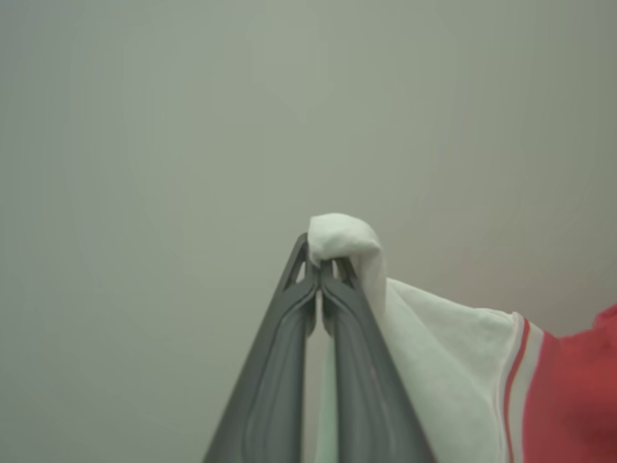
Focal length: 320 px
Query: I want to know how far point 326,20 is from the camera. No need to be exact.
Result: approximately 29 cm
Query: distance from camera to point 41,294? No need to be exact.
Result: approximately 24 cm
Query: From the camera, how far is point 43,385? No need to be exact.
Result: approximately 24 cm
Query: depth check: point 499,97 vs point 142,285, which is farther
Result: point 499,97
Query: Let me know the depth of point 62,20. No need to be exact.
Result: approximately 31 cm
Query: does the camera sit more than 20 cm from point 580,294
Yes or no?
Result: yes
